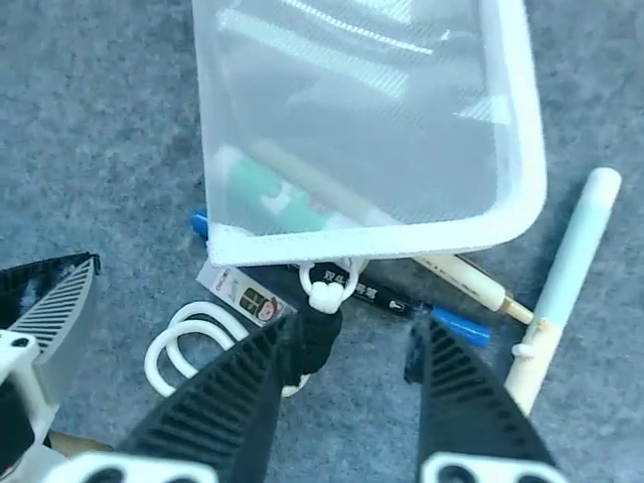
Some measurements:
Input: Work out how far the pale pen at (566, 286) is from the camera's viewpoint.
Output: 174 mm
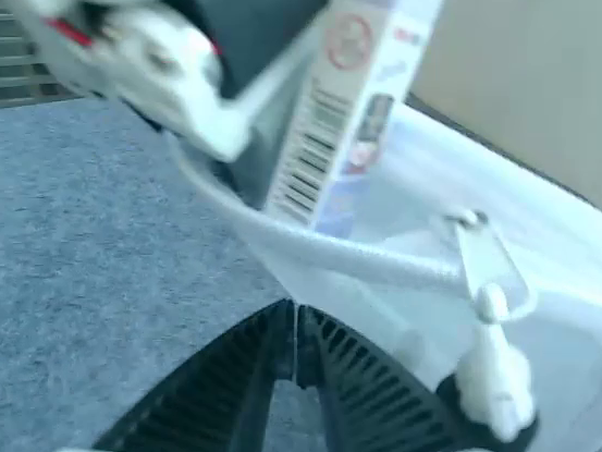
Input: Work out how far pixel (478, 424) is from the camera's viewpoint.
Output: 87 mm
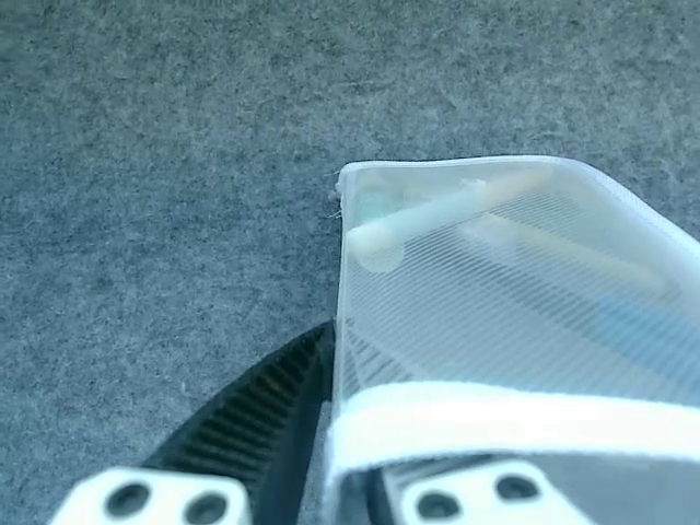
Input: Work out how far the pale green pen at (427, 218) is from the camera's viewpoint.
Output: 253 mm
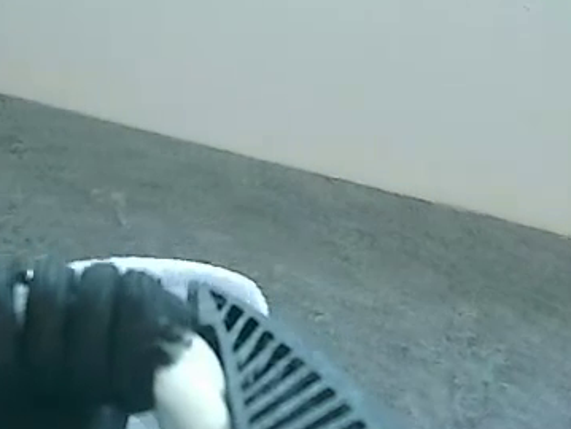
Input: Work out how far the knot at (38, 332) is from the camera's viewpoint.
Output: 99 mm
